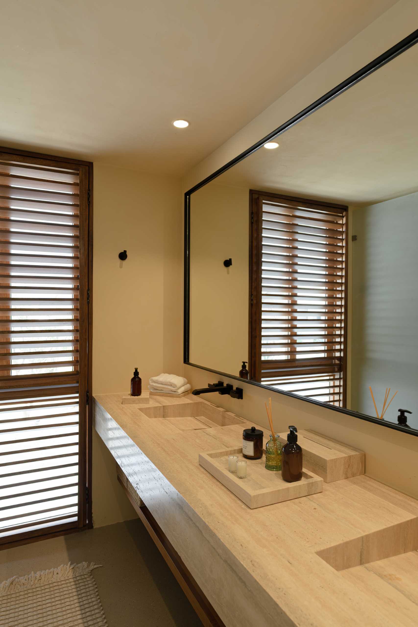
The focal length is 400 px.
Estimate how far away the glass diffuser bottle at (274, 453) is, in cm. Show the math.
Endpoints: (276, 434), (274, 471)
Real span: about 13.6 cm
Span in pixels = sqrt((276 - 274)^2 + (471 - 434)^2) = 37 px
Depth = focal length * real span / span in pixels = 400 * 13.6 / 37 = 147.0 cm
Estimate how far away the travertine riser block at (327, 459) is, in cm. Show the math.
Endpoints: (298, 441), (364, 470)
Real span: about 26.5 cm
Span in pixels = sqrt((364 - 298)^2 + (470 - 441)^2) = 72 px
Depth = focal length * real span / span in pixels = 400 * 26.5 / 72 = 147.2 cm
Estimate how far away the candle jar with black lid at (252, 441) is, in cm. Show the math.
Endpoints: (253, 426), (252, 459)
Real span: about 13.0 cm
Span in pixels = sqrt((253 - 252)^2 + (459 - 426)^2) = 33 px
Depth = focal length * real span / span in pixels = 400 * 13.0 / 33 = 157.6 cm
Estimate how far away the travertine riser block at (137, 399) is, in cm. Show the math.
Endpoints: (122, 399), (149, 398)
Real span: about 17.5 cm
Span in pixels = sqrt((149 - 122)^2 + (399 - 398)^2) = 27 px
Depth = focal length * real span / span in pixels = 400 * 17.5 / 27 = 259.3 cm
